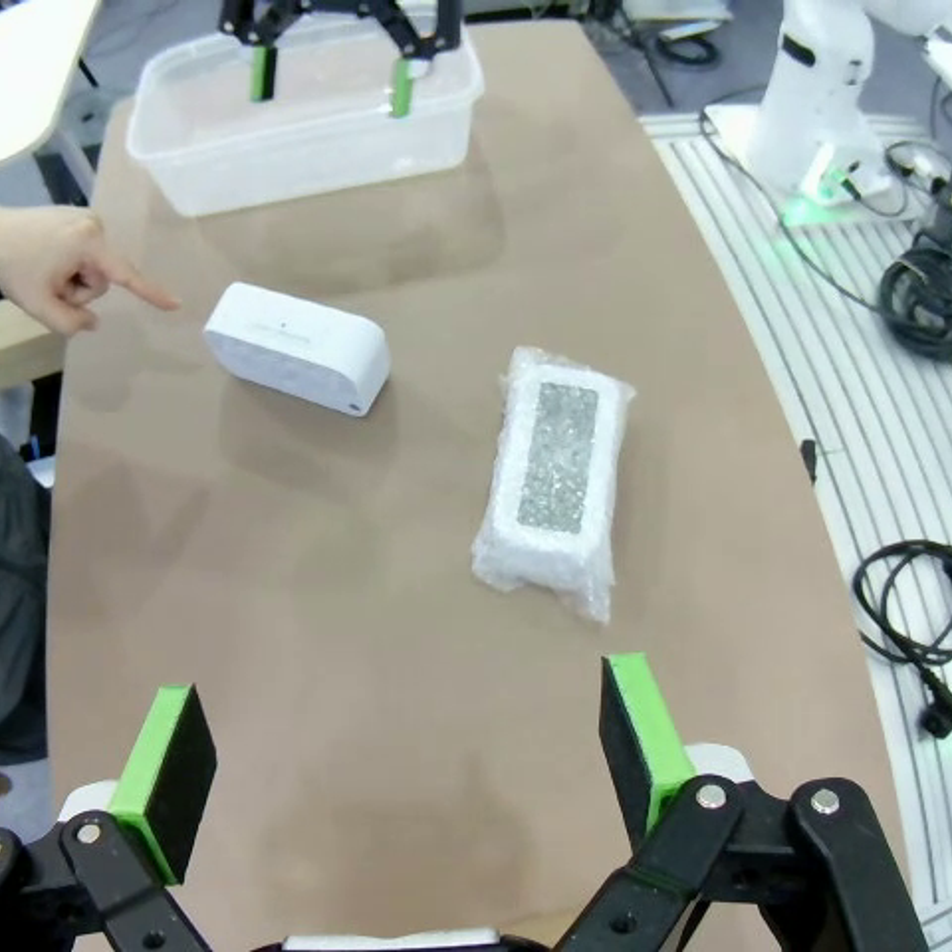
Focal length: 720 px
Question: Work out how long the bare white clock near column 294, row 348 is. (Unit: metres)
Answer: 0.141 metres

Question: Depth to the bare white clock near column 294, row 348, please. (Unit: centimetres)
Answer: 50.0 centimetres

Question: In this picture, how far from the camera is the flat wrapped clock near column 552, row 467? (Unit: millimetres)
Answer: 458 millimetres

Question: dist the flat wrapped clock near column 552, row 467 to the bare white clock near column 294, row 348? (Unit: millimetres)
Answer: 197 millimetres

